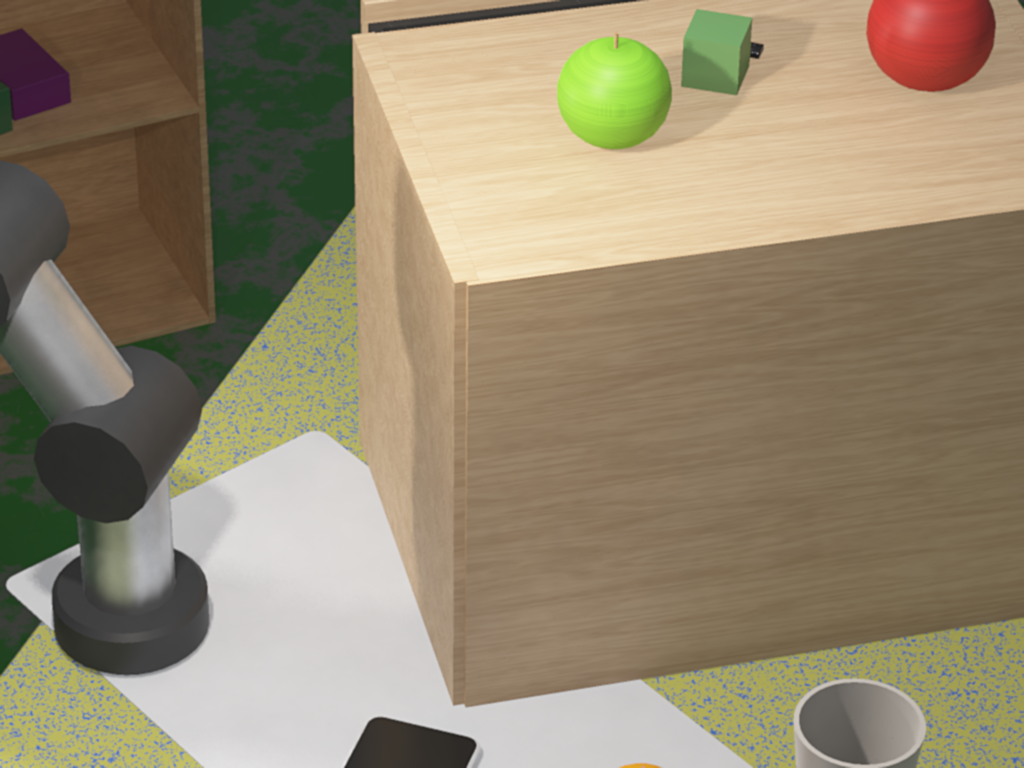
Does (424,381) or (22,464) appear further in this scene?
(22,464)

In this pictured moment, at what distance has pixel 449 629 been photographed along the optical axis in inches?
86.79

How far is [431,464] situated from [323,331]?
38.0 cm

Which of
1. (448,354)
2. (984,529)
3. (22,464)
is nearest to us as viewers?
(448,354)

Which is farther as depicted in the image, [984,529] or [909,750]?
[984,529]

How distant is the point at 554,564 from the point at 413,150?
26.8cm

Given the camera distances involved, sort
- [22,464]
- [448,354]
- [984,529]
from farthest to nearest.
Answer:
[22,464] → [984,529] → [448,354]

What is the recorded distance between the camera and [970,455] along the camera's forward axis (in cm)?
220.7

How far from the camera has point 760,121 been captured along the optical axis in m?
2.172

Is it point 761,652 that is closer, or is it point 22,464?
point 761,652

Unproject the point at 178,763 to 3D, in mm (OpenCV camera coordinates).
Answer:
(-206, 234, 2187)

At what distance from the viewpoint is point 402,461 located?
2.286 m

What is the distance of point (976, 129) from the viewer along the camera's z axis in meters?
2.168

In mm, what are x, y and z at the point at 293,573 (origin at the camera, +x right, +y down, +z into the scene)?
(-144, 124, 2330)

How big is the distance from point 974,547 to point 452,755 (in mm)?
361

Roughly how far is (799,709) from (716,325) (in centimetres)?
23.1

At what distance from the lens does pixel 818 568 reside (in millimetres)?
2233

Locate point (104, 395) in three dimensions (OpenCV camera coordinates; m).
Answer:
(-0.247, 0.007, 2.153)

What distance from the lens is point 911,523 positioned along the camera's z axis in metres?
2.230

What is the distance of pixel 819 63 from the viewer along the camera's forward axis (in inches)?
87.65

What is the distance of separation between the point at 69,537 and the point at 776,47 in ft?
5.413

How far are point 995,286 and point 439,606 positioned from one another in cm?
40.2

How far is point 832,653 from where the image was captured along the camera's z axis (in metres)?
2.275
